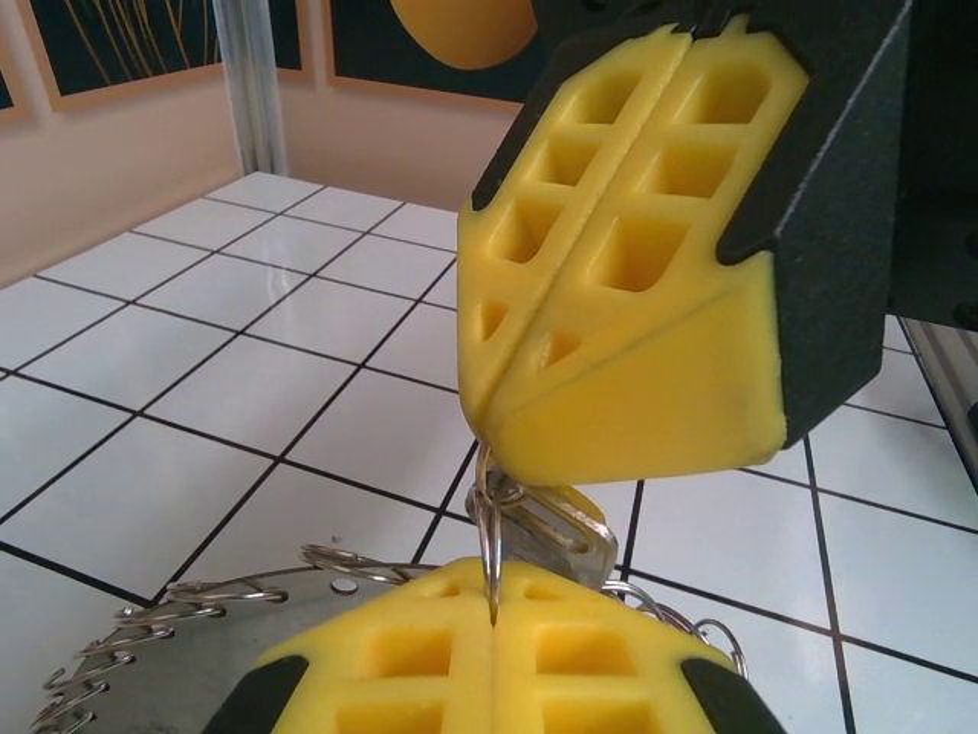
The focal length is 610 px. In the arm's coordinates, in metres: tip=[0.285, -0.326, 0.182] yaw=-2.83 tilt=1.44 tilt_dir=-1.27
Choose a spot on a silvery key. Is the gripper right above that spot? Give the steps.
Silvery key: pixel (576, 526)
Where the gripper would land: (495, 590)
Offset right in the picture ≈ 0.014 m
Offset up in the picture ≈ 0.009 m
Picture right, in the arm's axes = (cos(yaw), sin(yaw)) = (cos(-2.83), sin(-2.83)) = (-0.952, -0.307)
Picture up, in the arm's axes = (-sin(yaw), cos(yaw)) = (0.307, -0.952)
Move = offset right * picture right + offset up * picture up = 0.014 * (-0.952, -0.307) + 0.009 * (0.307, -0.952) = (-0.011, -0.013) m
Goal = tip + move = (0.285, -0.326) + (-0.011, -0.013) = (0.274, -0.339) m
Length of the move = sqrt((-0.011)^2 + (-0.013)^2) = 0.017 m
Lined up (within 0.02 m)? 0.017 < 0.02, so yes
